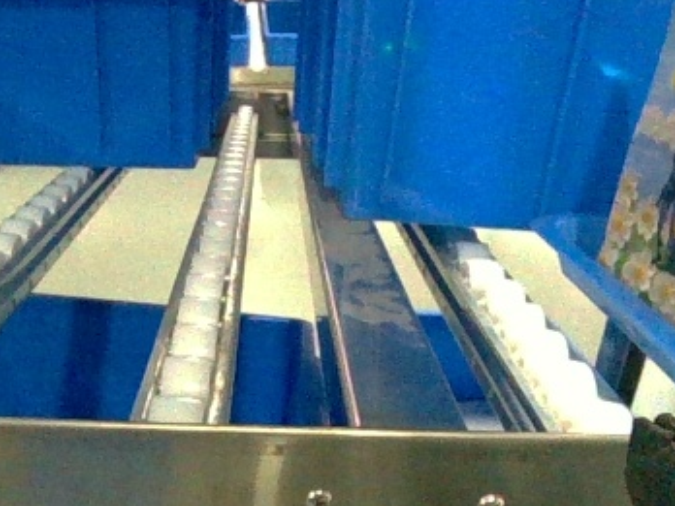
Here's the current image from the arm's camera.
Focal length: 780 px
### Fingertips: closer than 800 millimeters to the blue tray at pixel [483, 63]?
Yes.

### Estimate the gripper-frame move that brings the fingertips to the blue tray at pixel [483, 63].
Right by 129 millimeters, down by 55 millimeters and forward by 375 millimeters.

